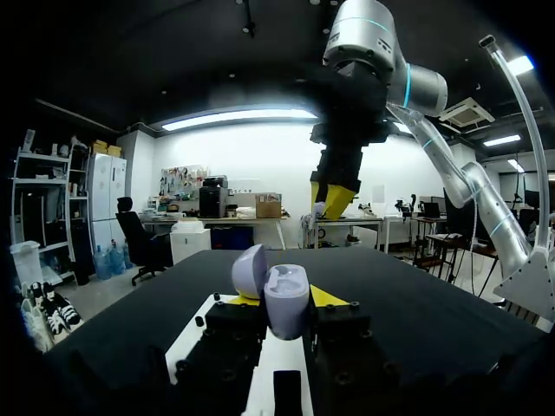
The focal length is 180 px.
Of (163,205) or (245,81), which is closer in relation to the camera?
(245,81)

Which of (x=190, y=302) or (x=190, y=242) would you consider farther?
(x=190, y=242)

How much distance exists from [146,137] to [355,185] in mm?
4286

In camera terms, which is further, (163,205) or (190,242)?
(163,205)

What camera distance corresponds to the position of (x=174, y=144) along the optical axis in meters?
2.991

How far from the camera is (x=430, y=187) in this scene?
10.343 ft

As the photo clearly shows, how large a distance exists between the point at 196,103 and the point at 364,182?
3512 millimetres

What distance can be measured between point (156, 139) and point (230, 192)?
7.674ft

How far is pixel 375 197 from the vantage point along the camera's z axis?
112.50 inches

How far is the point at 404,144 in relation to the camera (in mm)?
3152

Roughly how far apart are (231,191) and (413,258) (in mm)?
3511

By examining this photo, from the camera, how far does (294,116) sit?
276.8 centimetres

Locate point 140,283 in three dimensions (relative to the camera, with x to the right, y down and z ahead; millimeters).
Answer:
(-1910, 836, 1628)

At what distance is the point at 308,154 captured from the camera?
3.082 metres

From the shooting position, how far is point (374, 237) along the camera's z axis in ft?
10.071

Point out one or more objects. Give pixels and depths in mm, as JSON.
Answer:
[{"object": "case", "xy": [285, 299], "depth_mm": 78}]

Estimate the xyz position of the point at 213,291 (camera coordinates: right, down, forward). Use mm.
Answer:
(-155, 149, 327)

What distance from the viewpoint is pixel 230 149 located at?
3032 mm
